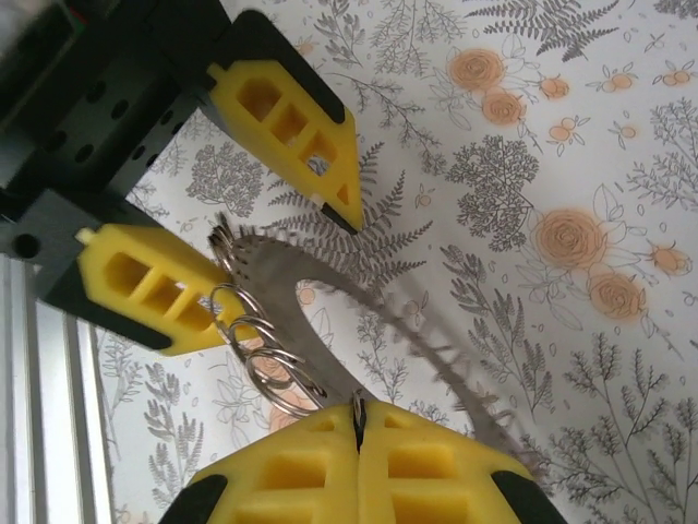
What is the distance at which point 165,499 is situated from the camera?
240mm

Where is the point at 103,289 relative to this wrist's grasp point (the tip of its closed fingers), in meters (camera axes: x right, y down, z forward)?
(-0.070, -0.028, 0.023)

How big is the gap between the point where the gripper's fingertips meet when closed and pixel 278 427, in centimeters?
16.9

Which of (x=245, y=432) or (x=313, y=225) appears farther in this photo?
(x=313, y=225)

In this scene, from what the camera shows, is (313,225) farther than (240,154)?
No

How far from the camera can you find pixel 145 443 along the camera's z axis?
0.25 metres

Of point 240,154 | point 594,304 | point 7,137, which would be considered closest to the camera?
point 7,137

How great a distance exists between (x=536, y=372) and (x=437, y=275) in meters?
0.08

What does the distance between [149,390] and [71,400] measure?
0.186ft

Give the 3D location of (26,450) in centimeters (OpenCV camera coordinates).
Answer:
(-20.5, 11.9, 26.6)

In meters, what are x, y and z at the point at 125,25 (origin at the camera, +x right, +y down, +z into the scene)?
(-0.057, -0.059, 0.106)

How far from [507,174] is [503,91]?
7.0 cm

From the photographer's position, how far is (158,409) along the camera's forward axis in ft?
0.85

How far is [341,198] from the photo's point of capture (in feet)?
0.46

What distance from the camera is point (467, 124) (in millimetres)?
299

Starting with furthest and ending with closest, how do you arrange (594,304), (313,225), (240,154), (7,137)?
(240,154) → (313,225) → (594,304) → (7,137)

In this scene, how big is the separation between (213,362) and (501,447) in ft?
0.57

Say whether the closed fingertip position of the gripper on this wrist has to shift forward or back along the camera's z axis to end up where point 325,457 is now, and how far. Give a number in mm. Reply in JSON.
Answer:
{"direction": "back", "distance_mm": 23}

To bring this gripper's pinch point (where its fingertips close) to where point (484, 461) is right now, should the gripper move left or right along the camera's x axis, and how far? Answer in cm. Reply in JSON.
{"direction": "right", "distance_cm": 1.9}

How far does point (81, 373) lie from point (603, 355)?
322 mm

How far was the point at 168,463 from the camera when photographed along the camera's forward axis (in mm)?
247

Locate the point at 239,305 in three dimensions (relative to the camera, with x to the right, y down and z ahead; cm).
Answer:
(-3.5, 1.4, 13.4)

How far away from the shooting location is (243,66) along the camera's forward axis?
0.12 meters

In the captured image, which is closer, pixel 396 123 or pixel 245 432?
pixel 245 432

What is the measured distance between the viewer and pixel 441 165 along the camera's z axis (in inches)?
11.44

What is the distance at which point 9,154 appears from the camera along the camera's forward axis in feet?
0.34

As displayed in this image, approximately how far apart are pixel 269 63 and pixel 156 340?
8.7 cm
